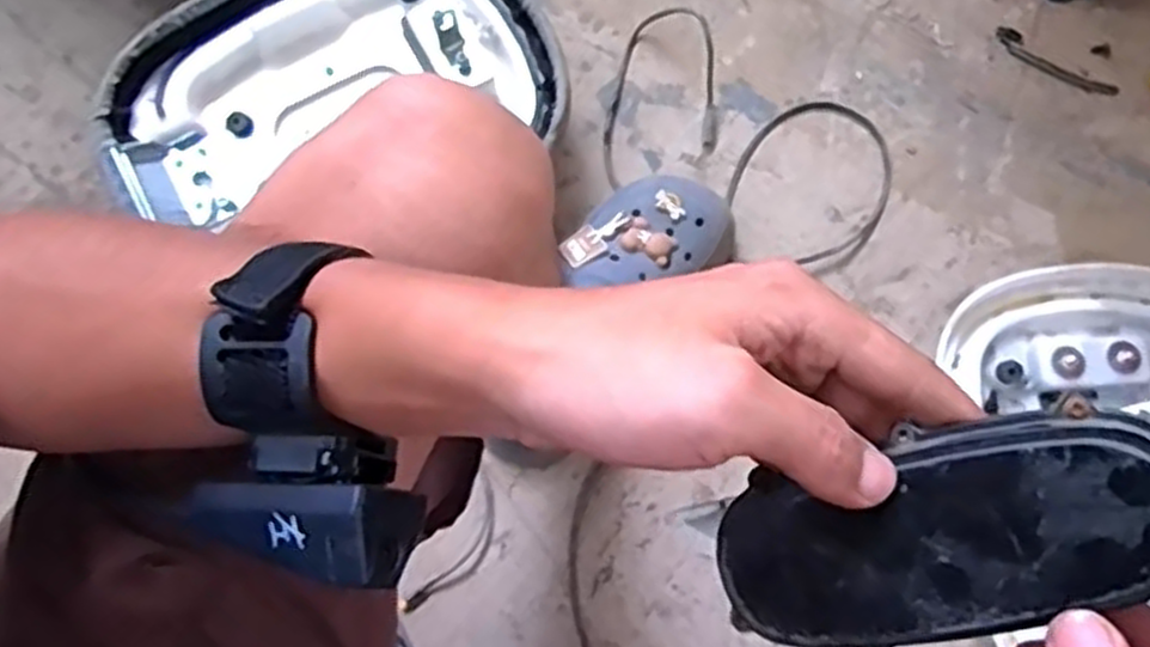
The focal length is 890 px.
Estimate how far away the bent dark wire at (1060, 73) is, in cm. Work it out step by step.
Edge pixels: (996, 28), (1114, 95)
Real span ≈ 12.4 cm
Span in pixels = √((1114 − 996)² + (95 − 28)²) = 136 px
Distance = focal length × real span / span in pixels = 890 × 12.4 / 136 = 81.1 cm
